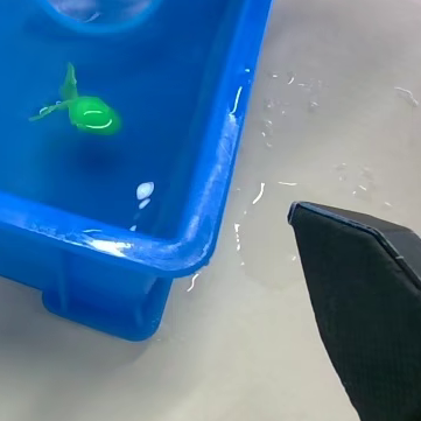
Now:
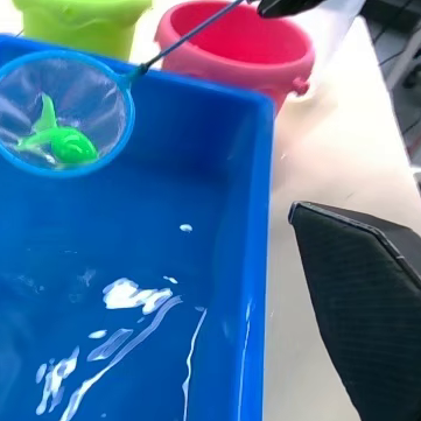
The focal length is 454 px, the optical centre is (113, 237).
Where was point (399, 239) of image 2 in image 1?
on the gripper
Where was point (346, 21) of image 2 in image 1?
out of view
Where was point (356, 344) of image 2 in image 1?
on the gripper
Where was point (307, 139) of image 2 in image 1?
out of view
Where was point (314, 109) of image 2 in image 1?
out of view
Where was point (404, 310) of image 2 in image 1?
on the gripper
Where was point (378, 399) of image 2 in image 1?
on the gripper
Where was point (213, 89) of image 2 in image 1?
out of view
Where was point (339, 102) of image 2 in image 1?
out of view
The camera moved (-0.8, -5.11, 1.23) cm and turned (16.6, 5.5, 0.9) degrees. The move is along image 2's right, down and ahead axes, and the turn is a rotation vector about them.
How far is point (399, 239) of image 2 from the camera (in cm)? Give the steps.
Match in image 1: it moves with the camera, so can't triangulate
Estimated depth ~ 7.0 cm
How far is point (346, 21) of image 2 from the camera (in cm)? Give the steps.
Match in image 1: out of view, so can't triangulate
Estimated depth ~ 40.6 cm
